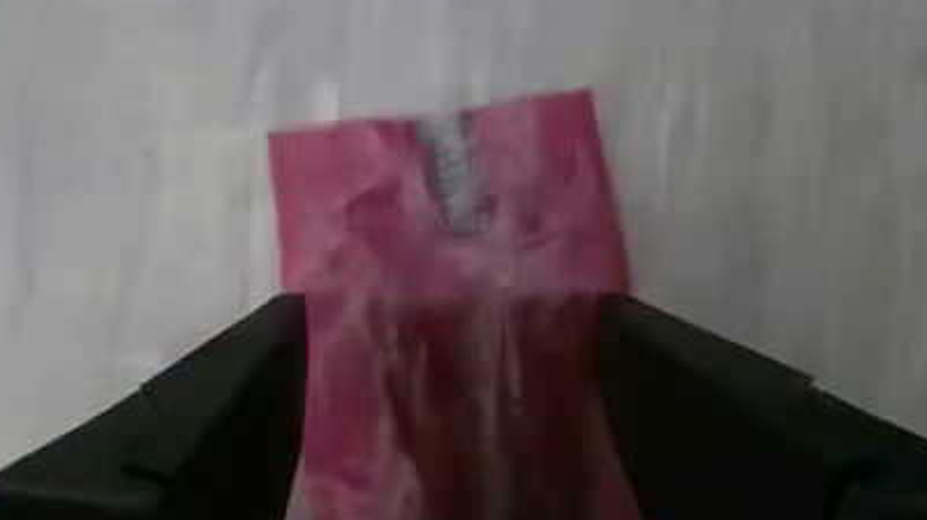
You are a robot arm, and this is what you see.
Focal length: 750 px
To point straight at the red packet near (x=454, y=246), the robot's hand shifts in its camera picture up.
